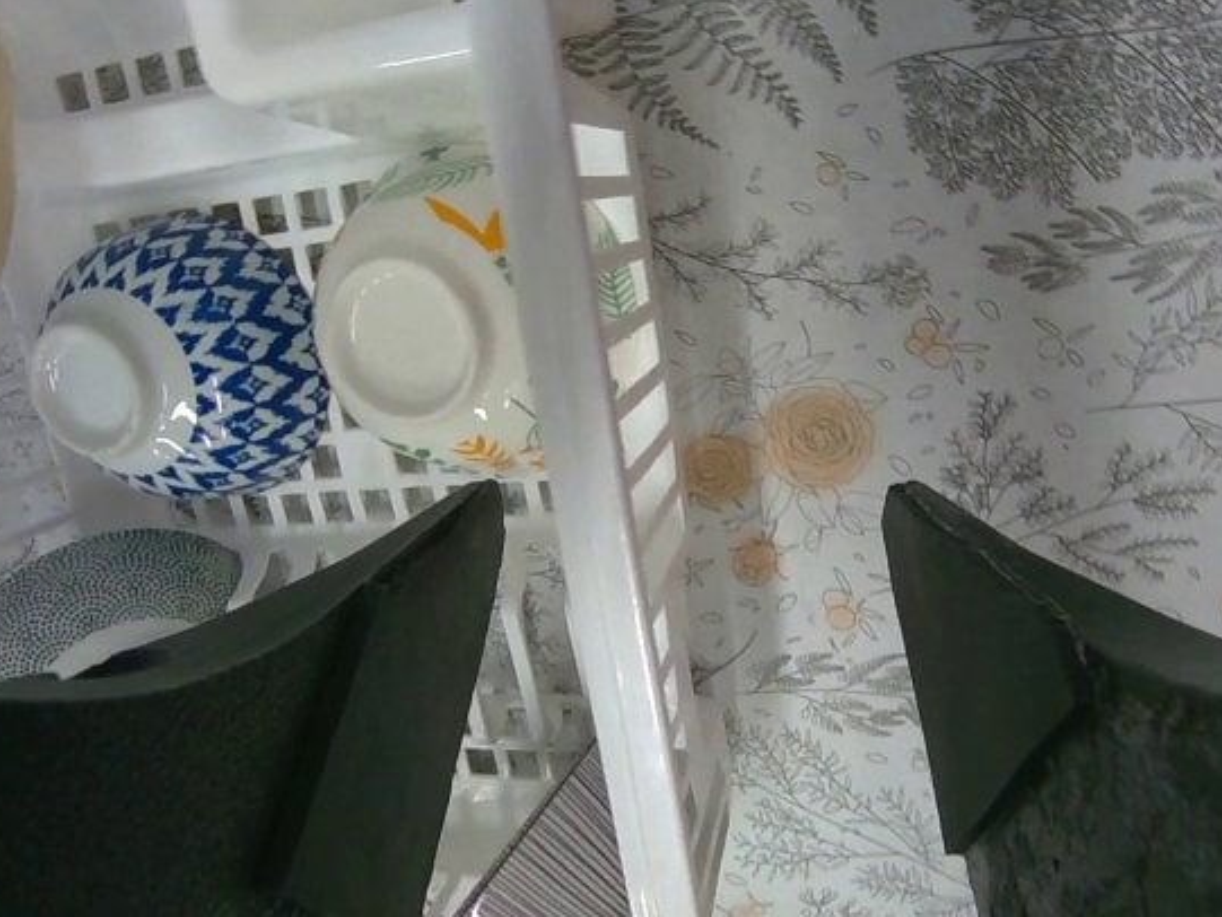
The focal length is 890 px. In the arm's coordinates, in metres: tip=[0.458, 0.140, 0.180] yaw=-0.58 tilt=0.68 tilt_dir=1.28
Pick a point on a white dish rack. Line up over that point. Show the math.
White dish rack: at (125, 136)
Where the gripper would land: (813, 331)
Error right in the picture: about -0.246 m
Error up in the picture: about 0.071 m
Picture right, in the arm's axes = (cos(yaw), sin(yaw)) = (cos(-0.58), sin(-0.58)) = (0.836, -0.548)
Picture up, in the arm's axes = (-sin(yaw), cos(yaw)) = (0.548, 0.836)
Move = error right * picture right + error up * picture up = -0.246 * (0.836, -0.548) + 0.071 * (0.548, 0.836) = (-0.167, 0.194) m
Goal = tip + move = (0.458, 0.140) + (-0.167, 0.194) = (0.291, 0.334) m
Length of the move = sqrt((-0.167)^2 + 0.194^2) = 0.256 m
Lined up already (within 0.02 m)? 0.256 >= 0.02, so no
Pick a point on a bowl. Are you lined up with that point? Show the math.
Bowl: at (175, 369)
Where the gripper would land: (813, 331)
Error right in the picture: about -0.218 m
Error up in the picture: about -0.010 m
Picture right, in the arm's axes = (cos(yaw), sin(yaw)) = (cos(-0.58), sin(-0.58)) = (0.836, -0.548)
Picture up, in the arm's axes = (-sin(yaw), cos(yaw)) = (0.548, 0.836)
Move = error right * picture right + error up * picture up = -0.218 * (0.836, -0.548) + (-0.010) * (0.548, 0.836) = (-0.188, 0.111) m
Goal = tip + move = (0.458, 0.140) + (-0.188, 0.111) = (0.270, 0.251) m
Length of the move = sqrt((-0.188)^2 + 0.111^2) = 0.218 m
Lined up (within 0.02 m)? 0.218 >= 0.02, so no
